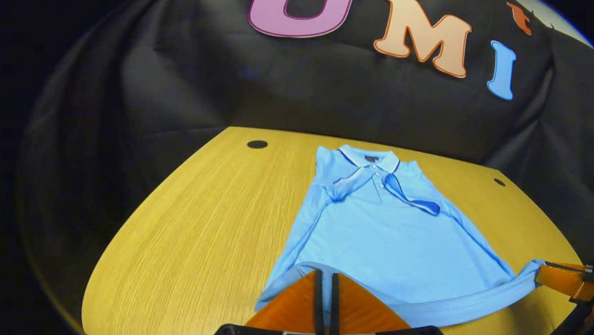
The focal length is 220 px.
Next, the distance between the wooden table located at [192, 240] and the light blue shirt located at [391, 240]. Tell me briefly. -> About 27.6 centimetres apart.
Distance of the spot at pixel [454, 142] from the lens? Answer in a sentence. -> It's about 58.3 centimetres away.
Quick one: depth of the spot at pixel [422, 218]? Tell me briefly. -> Around 30.9 centimetres.
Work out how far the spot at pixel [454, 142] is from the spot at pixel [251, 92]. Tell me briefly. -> Close to 68.6 centimetres.
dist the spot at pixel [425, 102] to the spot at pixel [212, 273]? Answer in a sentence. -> I'd say 69.2 centimetres.
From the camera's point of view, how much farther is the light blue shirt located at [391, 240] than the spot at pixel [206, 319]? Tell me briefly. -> by 11.8 centimetres
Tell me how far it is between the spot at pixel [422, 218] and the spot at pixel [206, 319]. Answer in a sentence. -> The distance is about 36.1 centimetres.
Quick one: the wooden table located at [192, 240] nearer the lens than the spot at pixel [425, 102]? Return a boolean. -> True
